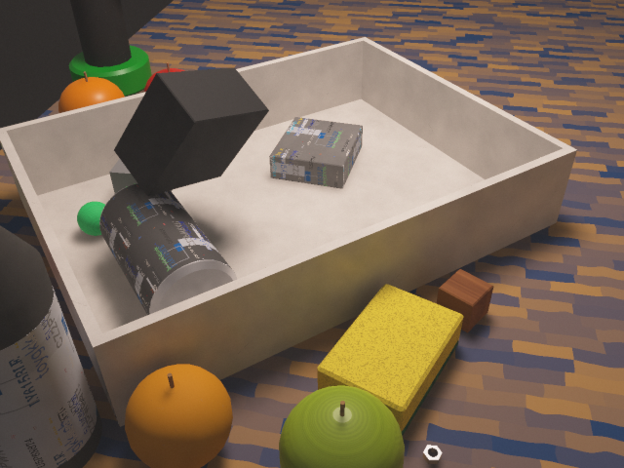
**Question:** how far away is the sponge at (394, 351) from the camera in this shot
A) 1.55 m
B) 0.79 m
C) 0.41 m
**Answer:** C

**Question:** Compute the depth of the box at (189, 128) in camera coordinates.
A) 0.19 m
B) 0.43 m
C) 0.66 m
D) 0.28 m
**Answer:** B

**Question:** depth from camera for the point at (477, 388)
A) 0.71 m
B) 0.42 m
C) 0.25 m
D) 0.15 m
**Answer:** B

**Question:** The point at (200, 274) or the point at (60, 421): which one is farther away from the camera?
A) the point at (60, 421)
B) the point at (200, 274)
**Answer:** B

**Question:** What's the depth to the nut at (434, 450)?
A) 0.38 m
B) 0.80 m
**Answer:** A

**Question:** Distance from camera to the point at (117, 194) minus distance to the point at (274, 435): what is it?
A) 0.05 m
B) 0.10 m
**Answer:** B

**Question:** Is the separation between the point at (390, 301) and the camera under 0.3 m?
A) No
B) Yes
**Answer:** A

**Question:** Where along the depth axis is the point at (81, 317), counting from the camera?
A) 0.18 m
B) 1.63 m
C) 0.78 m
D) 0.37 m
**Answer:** D

